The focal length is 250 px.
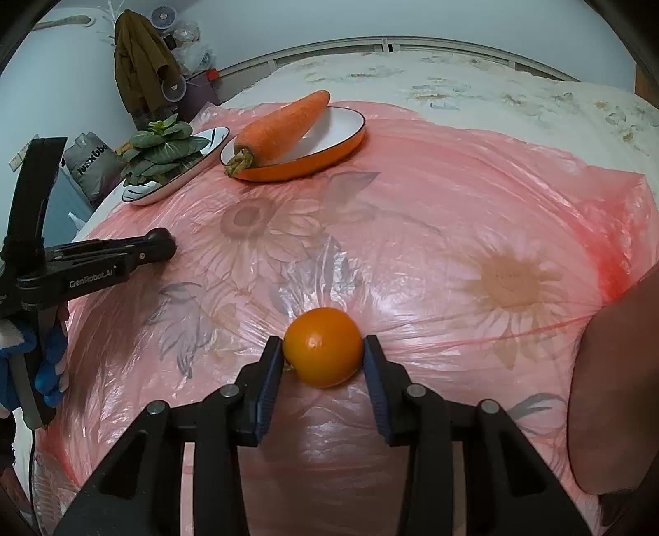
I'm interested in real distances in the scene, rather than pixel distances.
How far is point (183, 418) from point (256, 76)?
2091mm

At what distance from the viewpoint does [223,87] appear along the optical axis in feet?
4.956

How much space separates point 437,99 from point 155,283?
1.454 ft

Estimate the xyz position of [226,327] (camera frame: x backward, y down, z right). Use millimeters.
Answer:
(-139, 30, -56)

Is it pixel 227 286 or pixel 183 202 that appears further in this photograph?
pixel 183 202

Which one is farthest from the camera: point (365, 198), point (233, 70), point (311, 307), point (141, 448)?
point (233, 70)

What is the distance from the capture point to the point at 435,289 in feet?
0.418

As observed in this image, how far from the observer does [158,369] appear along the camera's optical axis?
5.07 inches

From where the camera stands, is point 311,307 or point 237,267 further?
point 237,267

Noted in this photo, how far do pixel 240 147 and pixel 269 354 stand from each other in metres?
0.195

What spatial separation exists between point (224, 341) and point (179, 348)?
34 mm

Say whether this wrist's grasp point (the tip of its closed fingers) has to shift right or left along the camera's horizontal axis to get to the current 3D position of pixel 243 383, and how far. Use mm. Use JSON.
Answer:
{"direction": "left", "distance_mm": 29}

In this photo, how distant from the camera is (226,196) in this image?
0.737 feet

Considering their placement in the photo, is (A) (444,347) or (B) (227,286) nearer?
(A) (444,347)

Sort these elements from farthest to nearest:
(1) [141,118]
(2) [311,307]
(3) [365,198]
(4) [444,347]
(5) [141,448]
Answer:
(1) [141,118] > (3) [365,198] > (2) [311,307] > (4) [444,347] > (5) [141,448]

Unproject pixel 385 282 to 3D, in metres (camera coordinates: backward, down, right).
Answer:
(-0.136, 0.003, 0.034)

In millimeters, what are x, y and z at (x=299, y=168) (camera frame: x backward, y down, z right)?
(-211, -97, -21)

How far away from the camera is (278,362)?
0.330ft

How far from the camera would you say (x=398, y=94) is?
33.1 centimetres

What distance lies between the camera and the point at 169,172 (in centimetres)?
25.6

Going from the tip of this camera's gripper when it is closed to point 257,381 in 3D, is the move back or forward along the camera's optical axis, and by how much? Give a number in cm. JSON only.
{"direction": "back", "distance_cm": 4.6}

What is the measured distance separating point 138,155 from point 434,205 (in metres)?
0.336

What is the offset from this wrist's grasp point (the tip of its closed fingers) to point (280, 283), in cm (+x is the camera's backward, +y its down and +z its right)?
(-2.1, -3.2, -2.6)

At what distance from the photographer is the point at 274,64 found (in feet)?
4.301

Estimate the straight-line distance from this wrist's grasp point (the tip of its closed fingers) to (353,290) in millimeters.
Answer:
34

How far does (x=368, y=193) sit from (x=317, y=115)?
160 millimetres

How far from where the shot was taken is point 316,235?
167 millimetres
